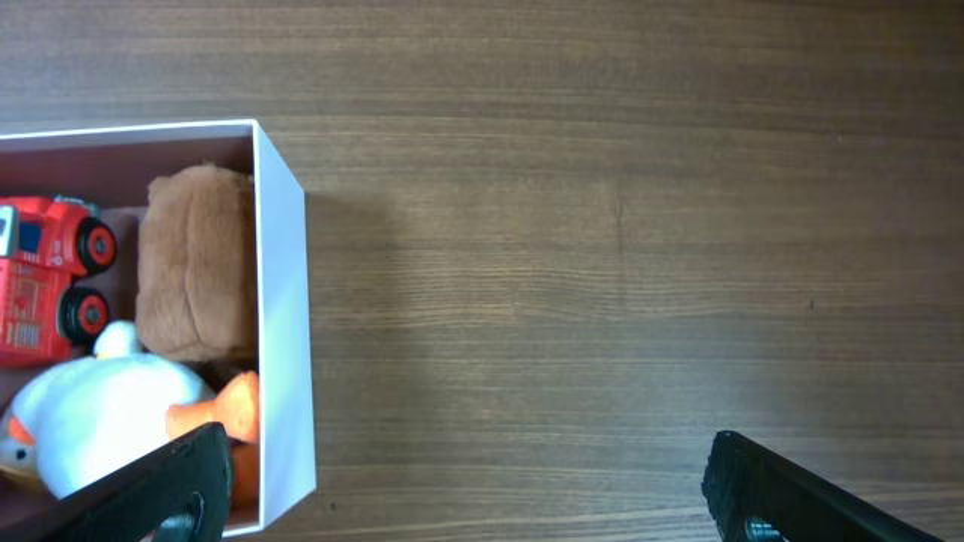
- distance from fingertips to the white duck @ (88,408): 23.4 cm
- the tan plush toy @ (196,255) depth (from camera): 23.3 cm
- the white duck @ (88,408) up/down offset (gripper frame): Down by 8.6 cm
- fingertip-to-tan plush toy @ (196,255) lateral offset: Left by 13.5 cm
